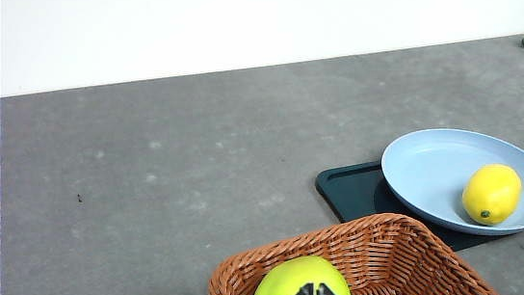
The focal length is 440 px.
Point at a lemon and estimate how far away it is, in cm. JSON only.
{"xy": [491, 195], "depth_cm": 45.5}
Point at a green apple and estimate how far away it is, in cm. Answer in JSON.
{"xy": [281, 283], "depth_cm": 30.2}
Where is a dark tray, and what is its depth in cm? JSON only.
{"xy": [356, 192], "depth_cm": 52.2}
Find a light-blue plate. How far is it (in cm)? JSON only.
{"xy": [429, 165], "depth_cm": 57.3}
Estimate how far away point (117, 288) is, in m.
0.390
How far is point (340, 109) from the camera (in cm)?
68.6
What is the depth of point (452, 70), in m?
0.837
